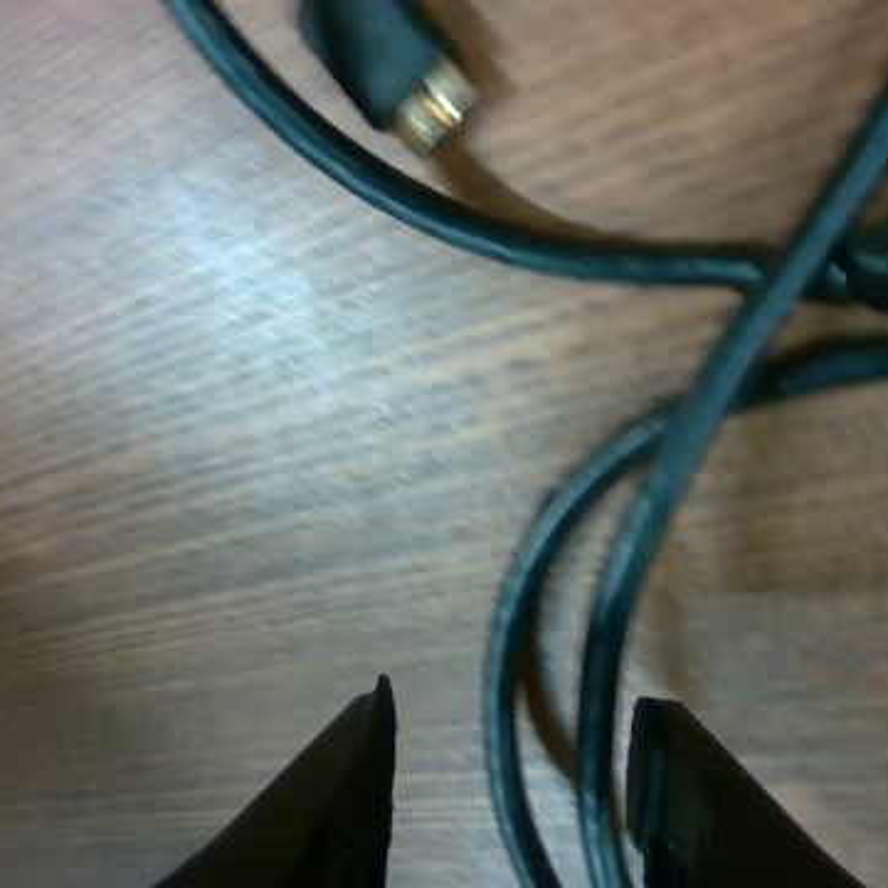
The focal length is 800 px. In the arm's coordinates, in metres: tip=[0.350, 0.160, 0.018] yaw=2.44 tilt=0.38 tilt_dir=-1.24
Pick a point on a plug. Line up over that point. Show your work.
Plug: at (386, 50)
Spot straight below the gripper: (576, 644)
Offset right in the image ≈ -0.027 m
Offset up in the image ≈ 0.081 m
Image right, in the arm's axes = (cos(yaw), sin(yaw)) = (cos(2.44), sin(2.44)) = (-0.764, 0.645)
Image up, in the arm's axes = (-sin(yaw), cos(yaw)) = (-0.645, -0.764)
Move = offset right * image right + offset up * image up = -0.027 * (-0.764, 0.645) + 0.081 * (-0.645, -0.764) = (-0.032, -0.079) m
Target = tip + move = (0.350, 0.160) + (-0.032, -0.079) = (0.318, 0.081) m
Distance to move = sqrt((-0.032)^2 + (-0.079)^2) = 0.085 m
Lined up already (within 0.02 m)? 0.085 >= 0.02, so no
